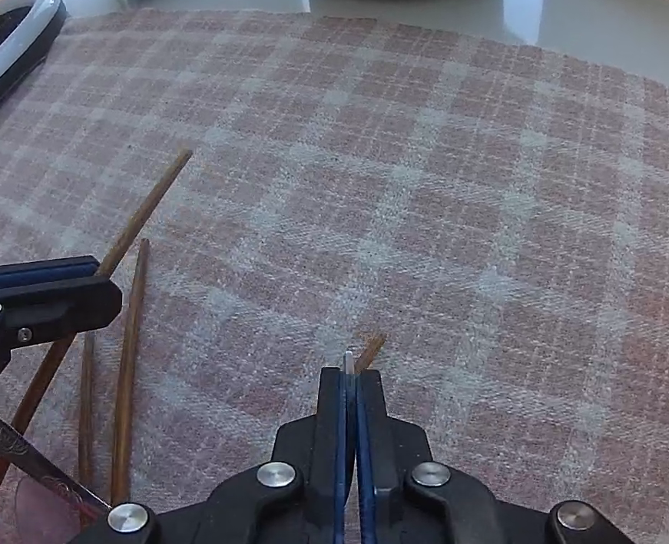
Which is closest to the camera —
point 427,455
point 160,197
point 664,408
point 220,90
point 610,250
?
point 427,455

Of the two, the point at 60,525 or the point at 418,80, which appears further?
the point at 418,80

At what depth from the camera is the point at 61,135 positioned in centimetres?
25.3

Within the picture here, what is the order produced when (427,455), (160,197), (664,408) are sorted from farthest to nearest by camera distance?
1. (160,197)
2. (664,408)
3. (427,455)

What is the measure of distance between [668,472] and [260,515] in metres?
0.14

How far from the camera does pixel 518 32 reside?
234 millimetres

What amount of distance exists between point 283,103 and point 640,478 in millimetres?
228

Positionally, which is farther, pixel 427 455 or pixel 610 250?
pixel 610 250

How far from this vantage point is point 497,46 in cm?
22.7

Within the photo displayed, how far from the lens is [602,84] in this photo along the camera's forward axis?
0.20 m

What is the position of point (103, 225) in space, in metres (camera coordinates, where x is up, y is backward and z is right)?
(0.022, -0.211, -0.113)

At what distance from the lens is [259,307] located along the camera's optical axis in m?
0.18

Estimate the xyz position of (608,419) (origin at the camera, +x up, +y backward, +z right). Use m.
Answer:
(-0.051, -0.137, 0.094)

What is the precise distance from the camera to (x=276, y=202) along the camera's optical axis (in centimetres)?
19.9

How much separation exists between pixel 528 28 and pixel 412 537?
27.0cm

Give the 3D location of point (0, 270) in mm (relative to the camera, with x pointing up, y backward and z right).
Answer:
(-1, -128, -110)

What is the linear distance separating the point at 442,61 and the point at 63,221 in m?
0.22

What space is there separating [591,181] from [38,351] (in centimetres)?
25.9

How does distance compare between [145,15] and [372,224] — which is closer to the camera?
[372,224]

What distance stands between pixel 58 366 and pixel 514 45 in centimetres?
27.9

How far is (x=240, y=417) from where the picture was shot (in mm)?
160

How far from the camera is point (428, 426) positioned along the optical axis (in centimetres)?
14.9

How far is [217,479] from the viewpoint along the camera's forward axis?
0.15 m
